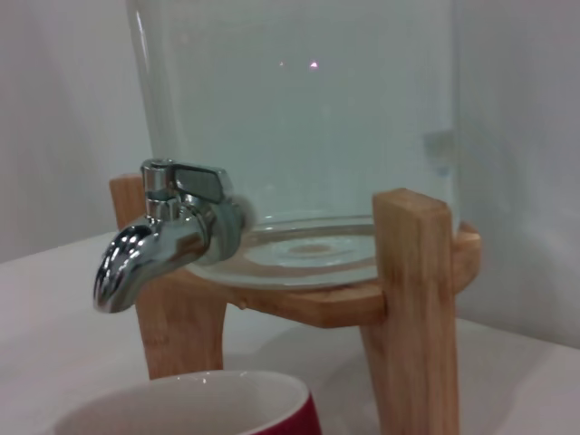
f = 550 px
1. between the chrome faucet at [163, 230] and the point at [90, 257] which is further from camera
the point at [90, 257]
2. how far between the chrome faucet at [163, 230] and the point at [130, 226]
Answer in centimeters.
1.3 cm
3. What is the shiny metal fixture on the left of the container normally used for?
It is a tap, normally used to let liquid out of the container and to shut it off.
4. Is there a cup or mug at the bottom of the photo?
Yes, the rim of one can be seen at the bottom.
5. Tell me the distance between the camera and the point at [236, 211]. Answer in centimeters.
23.5 cm
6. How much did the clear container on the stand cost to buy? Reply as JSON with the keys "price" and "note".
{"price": null, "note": "The photo doesn't show what it cost, so I can't tell."}
